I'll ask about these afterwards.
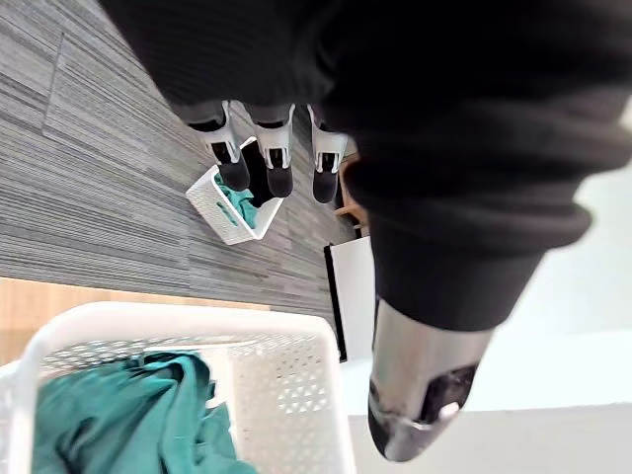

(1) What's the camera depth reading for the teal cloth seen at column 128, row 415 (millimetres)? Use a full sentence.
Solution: The teal cloth seen at column 128, row 415 sits 246 mm from the camera.
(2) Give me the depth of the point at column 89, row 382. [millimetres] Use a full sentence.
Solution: The point at column 89, row 382 is at a depth of 237 mm.
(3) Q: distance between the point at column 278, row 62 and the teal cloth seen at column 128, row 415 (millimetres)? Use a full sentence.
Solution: The teal cloth seen at column 128, row 415 lies at a distance from the point at column 278, row 62 of about 297 mm.
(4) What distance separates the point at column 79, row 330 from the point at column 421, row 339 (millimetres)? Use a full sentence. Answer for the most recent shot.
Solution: Going straight from the point at column 79, row 330 to the point at column 421, row 339 covers 183 mm.
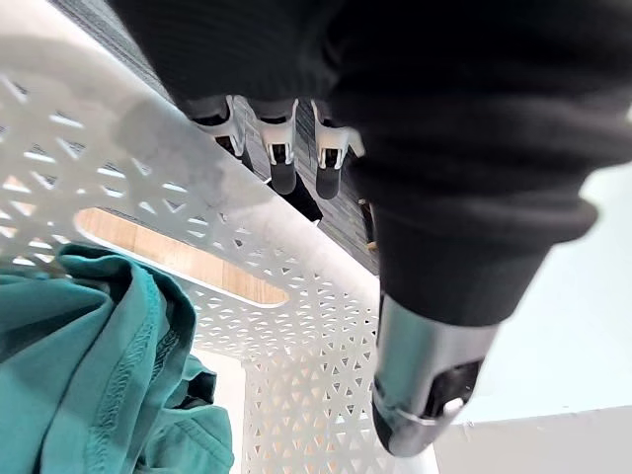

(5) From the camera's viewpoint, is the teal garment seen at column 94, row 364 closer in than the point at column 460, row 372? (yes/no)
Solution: No.
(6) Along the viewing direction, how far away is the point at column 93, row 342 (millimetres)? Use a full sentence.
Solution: The point at column 93, row 342 sits 138 mm from the camera.
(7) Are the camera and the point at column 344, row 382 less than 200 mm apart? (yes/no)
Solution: No.
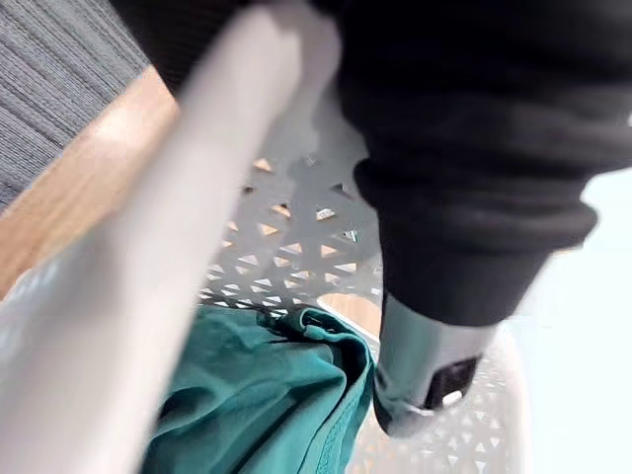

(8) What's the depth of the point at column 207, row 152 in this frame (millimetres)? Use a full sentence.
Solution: In camera coordinates, the point at column 207, row 152 has a depth of 57 mm.
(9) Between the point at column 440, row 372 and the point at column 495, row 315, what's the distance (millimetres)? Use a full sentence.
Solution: Measured point to point, the point at column 440, row 372 and the point at column 495, row 315 are 25 mm apart.
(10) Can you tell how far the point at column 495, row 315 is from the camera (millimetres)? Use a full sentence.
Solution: From the viewpoint of this photo, the point at column 495, row 315 is 75 mm away.
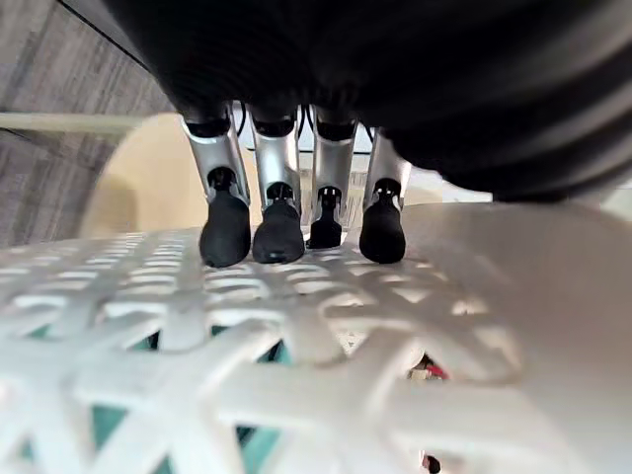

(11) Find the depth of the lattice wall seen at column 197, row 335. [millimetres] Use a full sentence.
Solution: The lattice wall seen at column 197, row 335 has a depth from the camera of 52 mm.
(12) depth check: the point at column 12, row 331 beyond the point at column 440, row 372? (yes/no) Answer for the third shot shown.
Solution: No.
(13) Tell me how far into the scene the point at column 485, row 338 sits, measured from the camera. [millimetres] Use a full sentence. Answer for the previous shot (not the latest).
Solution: The camera sees the point at column 485, row 338 at a depth of 81 mm.
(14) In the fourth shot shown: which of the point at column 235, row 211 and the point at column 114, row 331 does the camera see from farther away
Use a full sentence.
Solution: Ranking the point at column 235, row 211 and the point at column 114, row 331 by depth, the farther comes out as the point at column 235, row 211.
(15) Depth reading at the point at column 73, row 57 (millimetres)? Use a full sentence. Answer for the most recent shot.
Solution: The point at column 73, row 57 appears at a camera distance of 630 mm.
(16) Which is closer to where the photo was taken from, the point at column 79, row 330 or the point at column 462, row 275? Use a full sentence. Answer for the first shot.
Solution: Between the point at column 79, row 330 and the point at column 462, row 275, the one more in the foreground is the point at column 462, row 275.
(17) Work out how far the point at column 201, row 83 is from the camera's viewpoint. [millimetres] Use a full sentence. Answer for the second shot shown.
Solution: Judging by eye, the point at column 201, row 83 is 67 mm from the camera.
